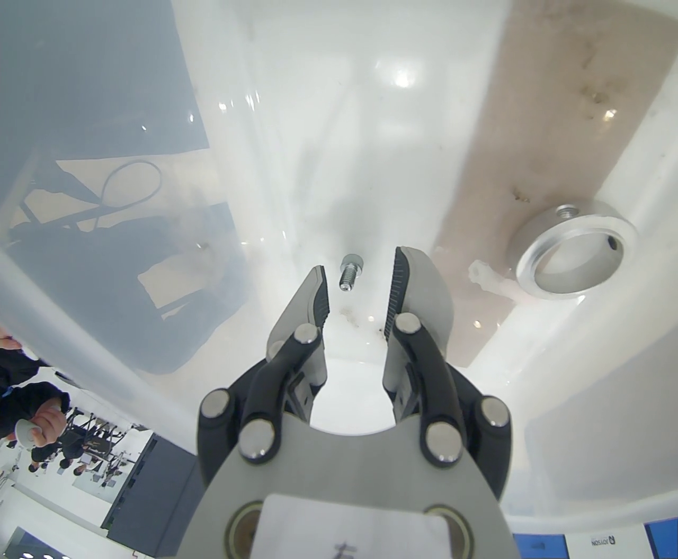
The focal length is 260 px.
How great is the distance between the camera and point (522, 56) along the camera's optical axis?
7.8 cm

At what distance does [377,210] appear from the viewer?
124 millimetres

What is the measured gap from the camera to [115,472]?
3.99 meters

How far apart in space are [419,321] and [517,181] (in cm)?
7.3

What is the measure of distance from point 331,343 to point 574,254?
6.60 inches

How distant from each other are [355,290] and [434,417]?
105mm

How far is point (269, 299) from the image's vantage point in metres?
0.18

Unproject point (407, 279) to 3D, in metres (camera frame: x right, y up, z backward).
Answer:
(0.026, -0.005, -0.106)

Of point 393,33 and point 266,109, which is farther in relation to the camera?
point 266,109

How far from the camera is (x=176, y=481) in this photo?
3.06 m

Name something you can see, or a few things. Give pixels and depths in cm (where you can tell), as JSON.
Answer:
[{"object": "translucent bin", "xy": [583, 371], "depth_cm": 19.2}, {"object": "bolt", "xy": [348, 271], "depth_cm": 13.7}, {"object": "metal ring", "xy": [574, 249]}]

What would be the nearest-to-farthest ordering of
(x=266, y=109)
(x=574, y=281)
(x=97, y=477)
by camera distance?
(x=266, y=109) → (x=574, y=281) → (x=97, y=477)

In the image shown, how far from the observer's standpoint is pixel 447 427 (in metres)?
0.06

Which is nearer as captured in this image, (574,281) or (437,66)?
(437,66)

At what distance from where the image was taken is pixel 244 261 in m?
0.16

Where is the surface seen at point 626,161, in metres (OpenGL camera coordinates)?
(0.110, 0.042, -0.093)

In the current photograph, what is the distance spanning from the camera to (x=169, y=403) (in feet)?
0.25

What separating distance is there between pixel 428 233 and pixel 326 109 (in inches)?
2.89
